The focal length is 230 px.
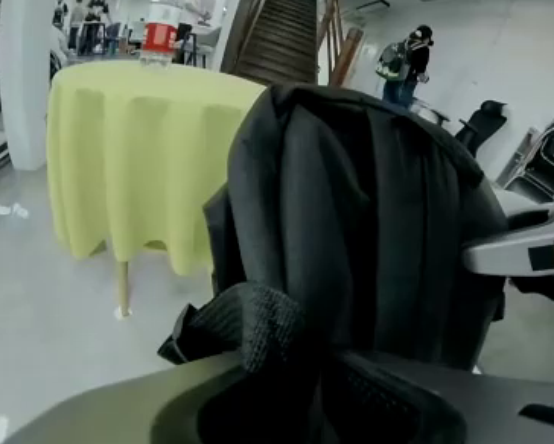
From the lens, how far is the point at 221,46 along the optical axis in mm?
2408

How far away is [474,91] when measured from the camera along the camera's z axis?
184.5 centimetres

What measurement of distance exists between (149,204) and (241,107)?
0.25 meters

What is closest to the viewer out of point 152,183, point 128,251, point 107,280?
point 152,183

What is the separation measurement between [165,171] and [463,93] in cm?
321.3

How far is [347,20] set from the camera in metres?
4.39

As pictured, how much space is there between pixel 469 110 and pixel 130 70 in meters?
3.04

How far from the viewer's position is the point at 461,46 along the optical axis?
1948mm

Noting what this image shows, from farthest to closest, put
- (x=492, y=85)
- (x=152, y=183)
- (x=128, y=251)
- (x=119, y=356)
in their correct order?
(x=492, y=85) → (x=119, y=356) → (x=128, y=251) → (x=152, y=183)

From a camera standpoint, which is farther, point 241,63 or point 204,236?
point 241,63

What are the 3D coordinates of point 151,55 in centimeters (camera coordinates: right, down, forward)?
(-34.2, -43.6, 50.5)

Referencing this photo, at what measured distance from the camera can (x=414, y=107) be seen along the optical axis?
2.36 metres

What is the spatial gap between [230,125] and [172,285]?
81.0 cm

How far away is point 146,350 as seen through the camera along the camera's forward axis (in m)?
0.72

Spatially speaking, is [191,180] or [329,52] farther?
[329,52]

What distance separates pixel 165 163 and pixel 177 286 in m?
0.73

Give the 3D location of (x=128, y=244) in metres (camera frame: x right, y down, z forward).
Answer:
(-0.318, 0.045, 0.457)

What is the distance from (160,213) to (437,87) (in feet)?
11.64

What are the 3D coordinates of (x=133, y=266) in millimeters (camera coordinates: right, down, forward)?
(-643, 193, 947)

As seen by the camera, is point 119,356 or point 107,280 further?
point 107,280

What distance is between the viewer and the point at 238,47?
2.47m

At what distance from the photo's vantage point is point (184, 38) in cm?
229.0

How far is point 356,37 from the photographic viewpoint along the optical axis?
230.1 cm
